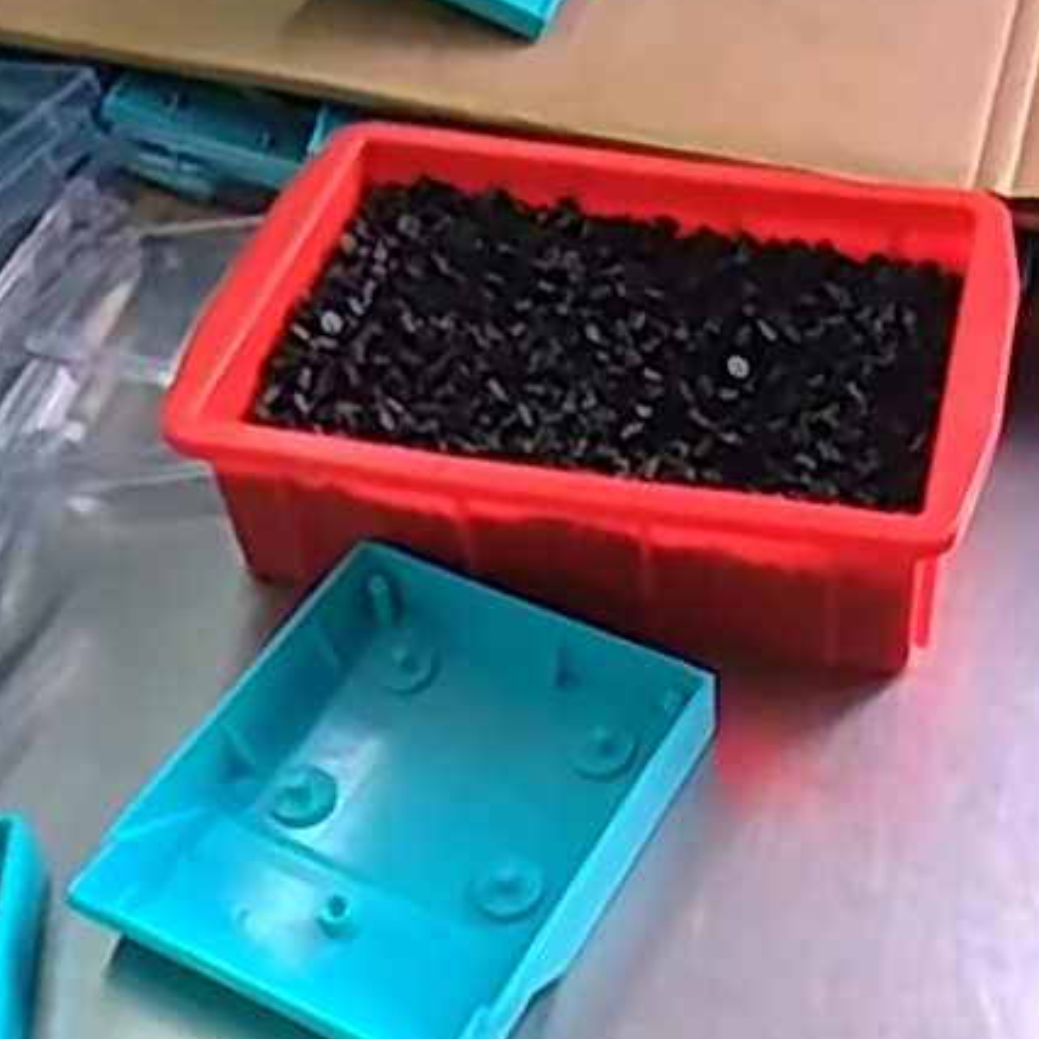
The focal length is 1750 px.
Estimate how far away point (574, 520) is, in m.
0.45
